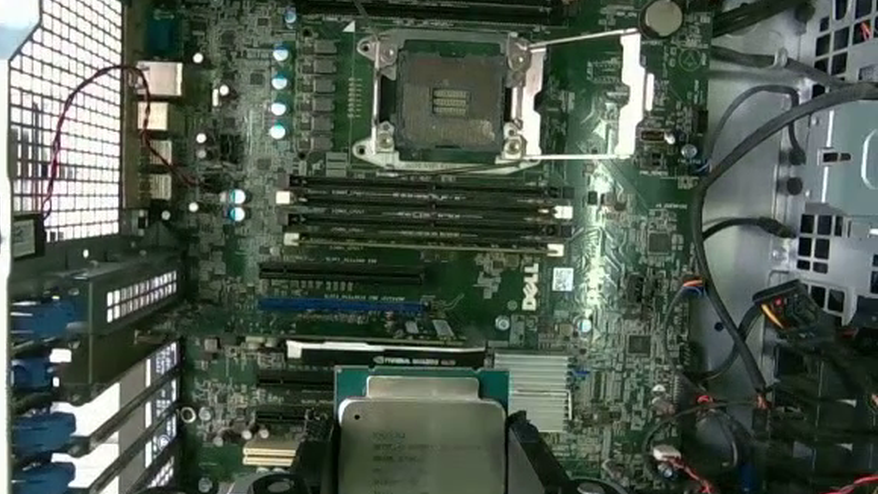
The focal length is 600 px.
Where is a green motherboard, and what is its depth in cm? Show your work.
Pixel: (367, 211)
Opposite edges: (165, 211), (687, 204)
Size in the image = √((687 - 165)² + (211 - 204)²) = 522 px
Physical size ≈ 29.1 cm
Distance = focal length × physical size / size in the image = 600 × 29.1 / 522 = 33.4 cm
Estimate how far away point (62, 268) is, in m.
0.239
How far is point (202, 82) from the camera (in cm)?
32.9
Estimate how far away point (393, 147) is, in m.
0.329
